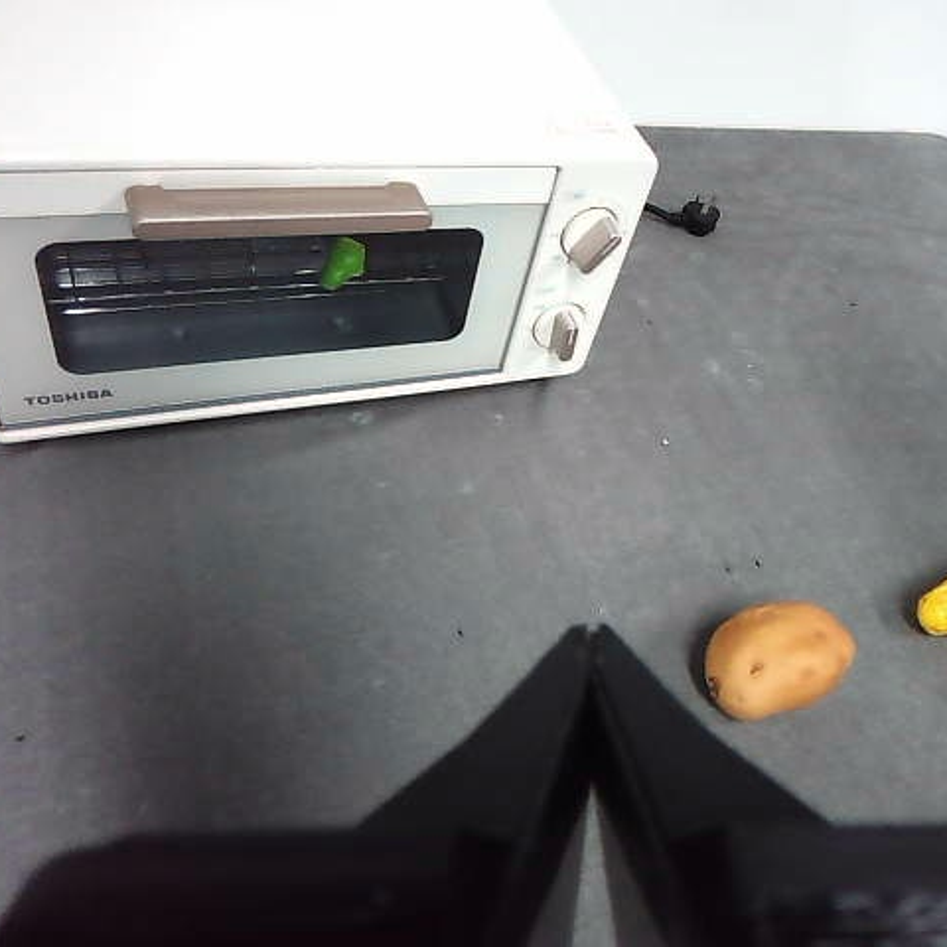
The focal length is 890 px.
vertical error from the tool axis to the beige handle located at 212,212, wrist view = 4.1 centimeters up
the beige handle located at 212,212 L-R distance from jaws = 16.6 centimeters left
the beige handle located at 212,212 axial distance ahead of gripper = 29.7 centimeters
